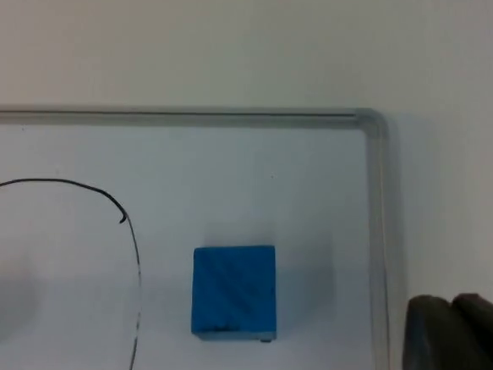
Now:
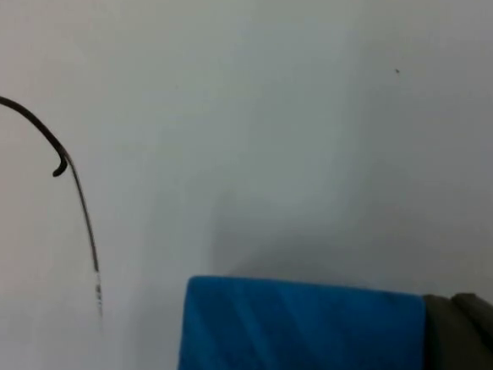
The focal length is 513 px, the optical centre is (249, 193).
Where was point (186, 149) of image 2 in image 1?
[180, 210]
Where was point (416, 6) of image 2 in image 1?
[282, 148]
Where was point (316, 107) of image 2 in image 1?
[239, 191]
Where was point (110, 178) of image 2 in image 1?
[145, 223]
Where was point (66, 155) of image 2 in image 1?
[125, 213]
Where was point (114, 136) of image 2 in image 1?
[148, 205]
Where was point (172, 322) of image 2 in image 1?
[173, 285]
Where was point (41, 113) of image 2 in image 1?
[114, 195]
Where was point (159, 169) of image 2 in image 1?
[168, 219]
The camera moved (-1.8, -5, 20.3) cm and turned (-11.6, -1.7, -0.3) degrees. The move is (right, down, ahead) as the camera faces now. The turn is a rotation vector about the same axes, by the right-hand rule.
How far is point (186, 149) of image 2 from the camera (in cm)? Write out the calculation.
Same point in image 1: (180, 210)
Lens distortion: small
Without the rotation = (180, 210) rotated by (11.6, 1.7, 0.3) degrees = (195, 105)
Shift in y = 105 - 149 = -44 px
Pixels from centre = 105 - 193 = -88 px
Depth = (focal length × move down - pixels from centre × move ahead) / shift = (513 × (-5) - (-88) × 20.3) / (-44) = (-2565 - (-1786.4)) / (-44) = -778.6 / (-44) = 17.7 cm
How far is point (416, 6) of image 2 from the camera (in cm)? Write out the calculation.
Same point in image 1: (282, 148)
Lens distortion: small
Without the rotation = (282, 148) rotated by (11.6, 1.7, 0.3) degrees = (300, 40)
Shift in x = 300 - 416 = -116 px
Pixels from centre = 300 - 249 = 51 px
Depth = (focal length × move right - pixels from centre × move ahead) / shift = (513 × (-1.8) - 51 × 20.3) / (-116) = (-923.4 - 1035.3) / (-116) = -1958.7 / (-116) = 16.9 cm
